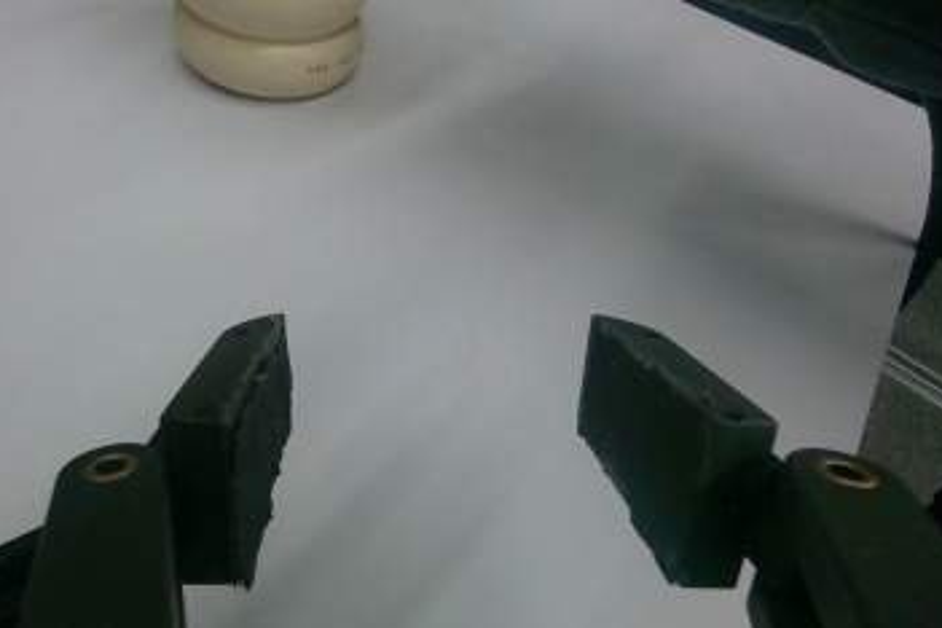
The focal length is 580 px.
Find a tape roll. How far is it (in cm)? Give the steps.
Location: (261, 68)
Opposite edges: (179, 45), (355, 63)
Size in pixels = sqrt((355 - 179)^2 + (63 - 45)^2) = 177 px
Real size ≈ 9.1 cm
Depth = focal length * real size / size in pixels = 580 * 9.1 / 177 = 29.8 cm
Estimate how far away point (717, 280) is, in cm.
28.3
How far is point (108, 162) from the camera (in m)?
0.264
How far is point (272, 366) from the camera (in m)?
0.092
